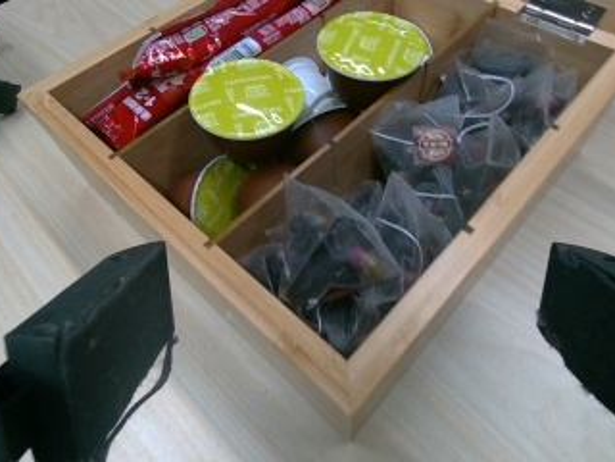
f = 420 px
What depth would a depth sensor at the camera report for the surface at (4, 237)?
1) 6 inches
2) 2 inches
3) 3 inches
4) 10 inches

4

Okay, the open wooden tea box @ (364, 370) versus the surface at (394, 218): which one's closer to the camera?
1) the open wooden tea box @ (364, 370)
2) the surface at (394, 218)

1

From where this photo was taken, how far away is the surface at (268, 268)?
1) 5 inches
2) 7 inches
3) 10 inches

2

How far into the scene is the surface at (516, 405), counting from the camera?
1) 16 inches
2) 7 inches
3) 33 inches

2

Which is at less depth: the surface at (506, 351) or the surface at (304, 243)?
1) the surface at (304, 243)
2) the surface at (506, 351)

1

Find the distance between the surface at (227, 208) and the camera.
1) 2 inches
2) 3 inches
3) 5 inches
4) 8 inches

4

